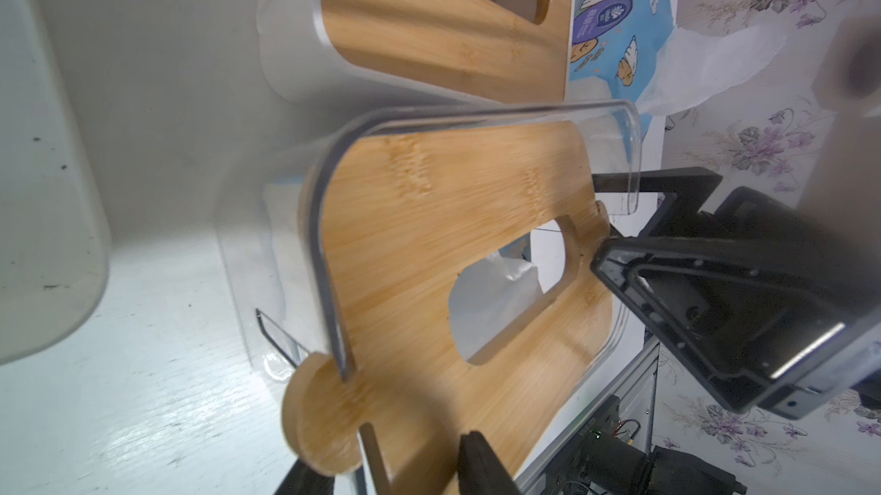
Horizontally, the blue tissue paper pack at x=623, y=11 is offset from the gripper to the right.
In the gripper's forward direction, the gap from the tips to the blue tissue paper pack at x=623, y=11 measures 0.26 meters.
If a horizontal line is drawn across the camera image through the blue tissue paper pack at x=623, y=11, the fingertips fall below it.
